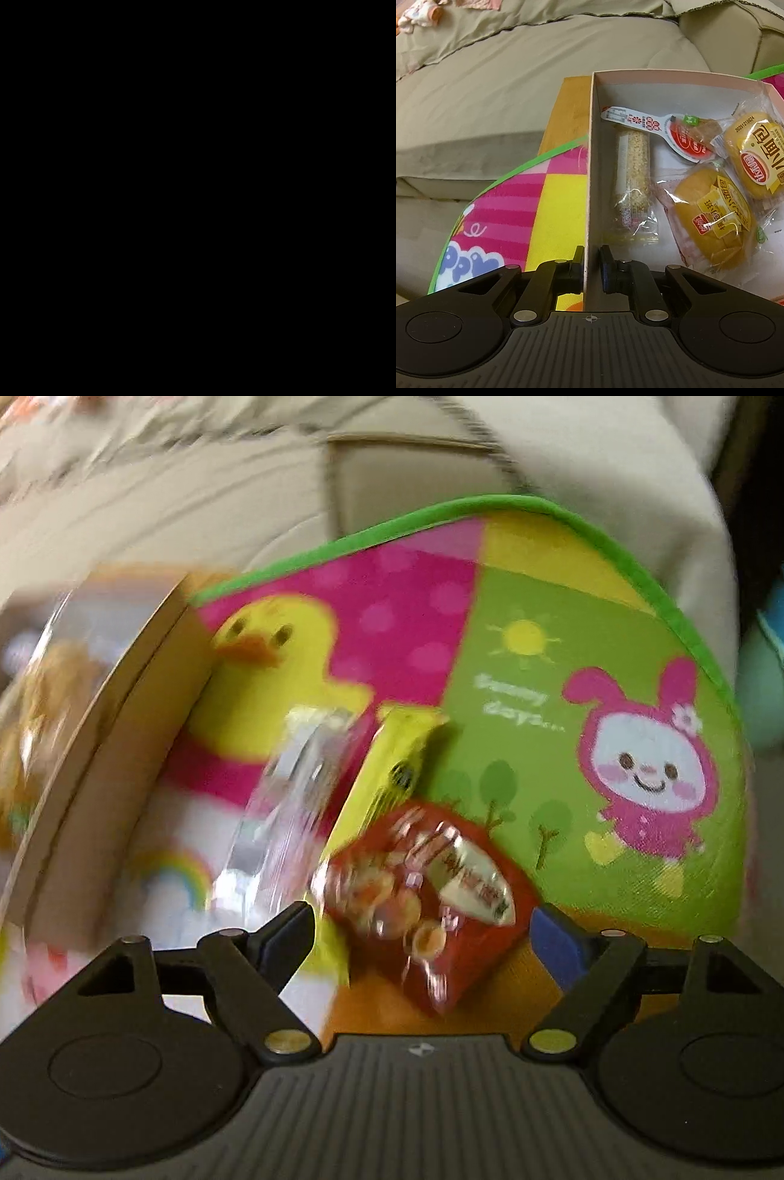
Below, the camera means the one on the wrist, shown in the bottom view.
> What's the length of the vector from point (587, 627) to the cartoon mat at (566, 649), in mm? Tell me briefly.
Point (587, 627) and the cartoon mat at (566, 649) sit about 23 mm from each other.
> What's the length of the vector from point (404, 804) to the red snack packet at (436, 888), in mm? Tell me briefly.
Point (404, 804) and the red snack packet at (436, 888) sit about 38 mm from each other.
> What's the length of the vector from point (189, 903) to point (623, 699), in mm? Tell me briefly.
Point (189, 903) and point (623, 699) sit about 231 mm from each other.
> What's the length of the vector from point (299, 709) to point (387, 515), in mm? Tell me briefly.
Point (299, 709) and point (387, 515) sit about 138 mm from each other.
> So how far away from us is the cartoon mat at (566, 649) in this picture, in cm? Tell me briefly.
The cartoon mat at (566, 649) sits 21.9 cm from the camera.
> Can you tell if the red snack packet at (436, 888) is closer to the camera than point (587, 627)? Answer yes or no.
yes
